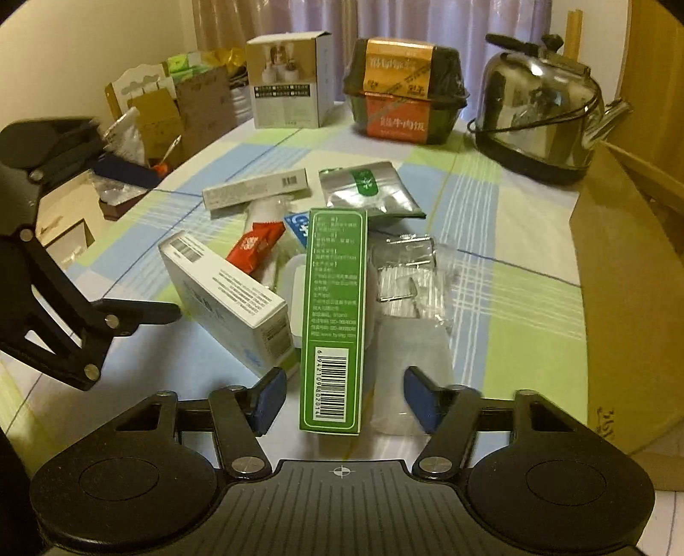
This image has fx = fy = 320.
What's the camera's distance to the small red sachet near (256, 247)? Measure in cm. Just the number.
26.1

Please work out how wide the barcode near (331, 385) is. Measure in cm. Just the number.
1.6

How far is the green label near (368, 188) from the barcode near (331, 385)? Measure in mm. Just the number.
187

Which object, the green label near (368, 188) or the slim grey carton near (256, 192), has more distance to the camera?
slim grey carton

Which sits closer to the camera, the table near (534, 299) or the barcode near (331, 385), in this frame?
barcode

